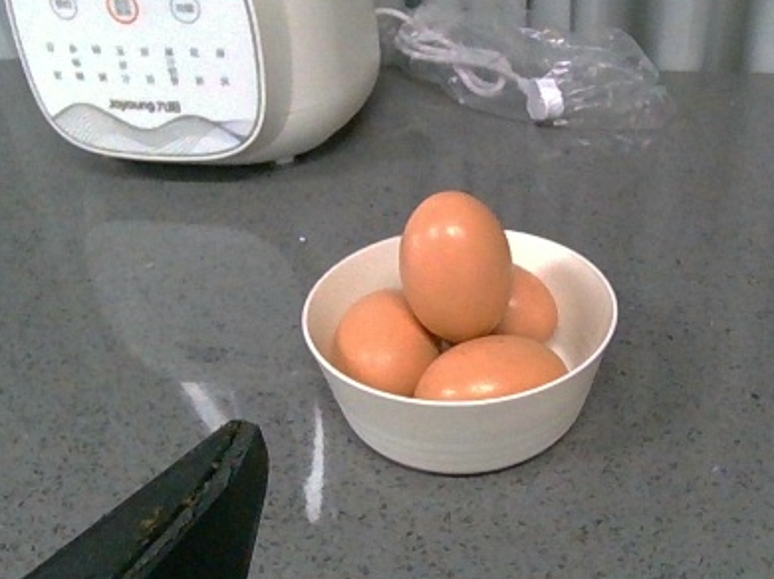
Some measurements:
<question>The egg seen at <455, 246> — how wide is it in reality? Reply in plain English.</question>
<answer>The real-world width of the egg seen at <455, 246> is close to 41 mm.</answer>
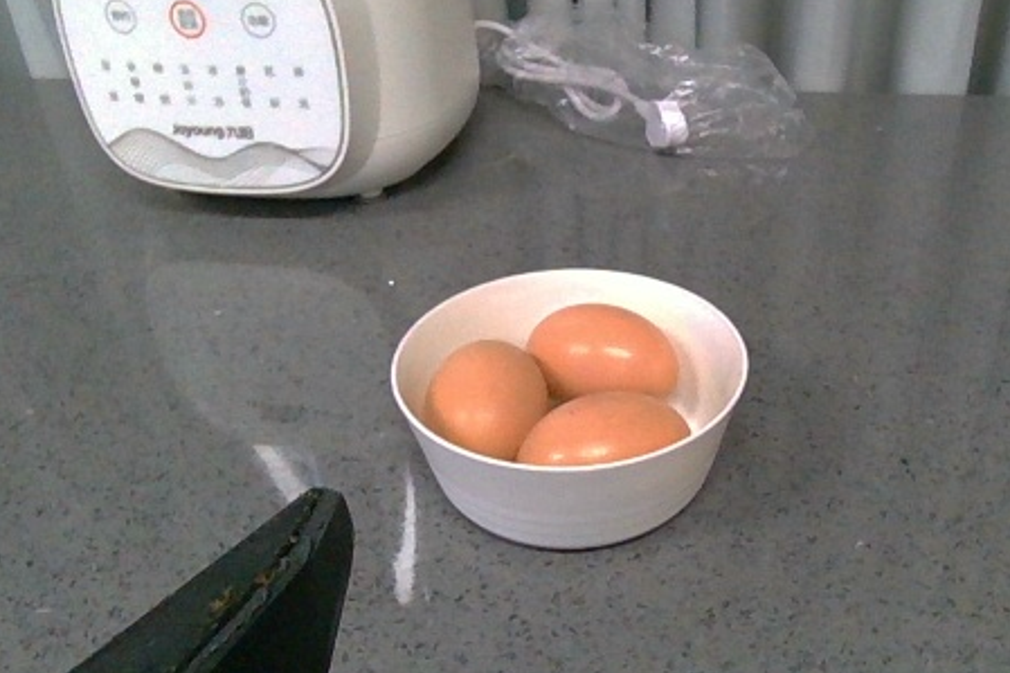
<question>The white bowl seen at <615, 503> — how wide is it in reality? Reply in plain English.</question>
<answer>The real-world width of the white bowl seen at <615, 503> is close to 109 mm.</answer>
